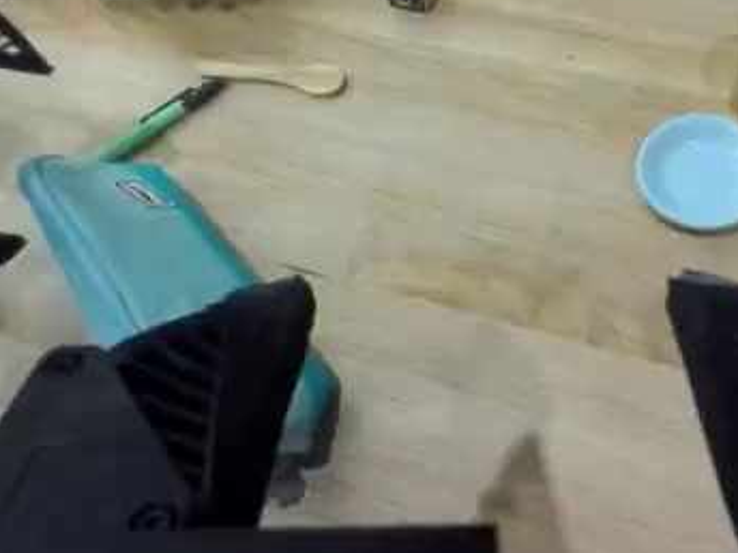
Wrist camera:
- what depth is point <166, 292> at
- approx. 42.7 centimeters
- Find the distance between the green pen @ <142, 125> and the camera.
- approx. 56.4 centimeters
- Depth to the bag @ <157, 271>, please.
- approx. 43.7 centimeters
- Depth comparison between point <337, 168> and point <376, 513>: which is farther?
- point <337, 168>
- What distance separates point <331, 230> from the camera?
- approx. 50.9 centimeters
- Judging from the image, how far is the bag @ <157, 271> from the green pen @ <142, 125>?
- approx. 16.9 centimeters
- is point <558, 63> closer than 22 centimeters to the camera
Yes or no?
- no
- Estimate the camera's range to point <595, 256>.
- approx. 45.8 centimeters
